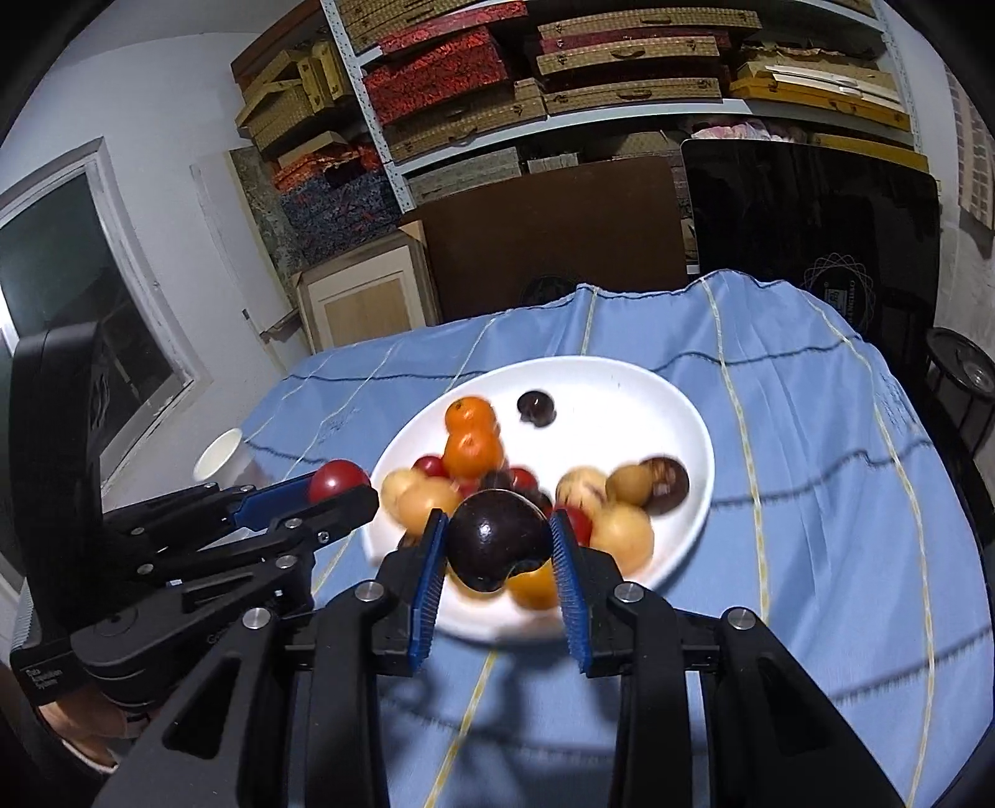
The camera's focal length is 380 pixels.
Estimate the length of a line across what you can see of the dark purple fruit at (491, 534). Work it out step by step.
Real size ≈ 3.0 cm
Edges: (468, 496), (517, 575)
Size in pixels = √((517 - 468)² + (575 - 496)²) = 93 px
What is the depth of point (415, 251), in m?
1.17
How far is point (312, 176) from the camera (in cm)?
118.1
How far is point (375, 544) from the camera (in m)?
0.25
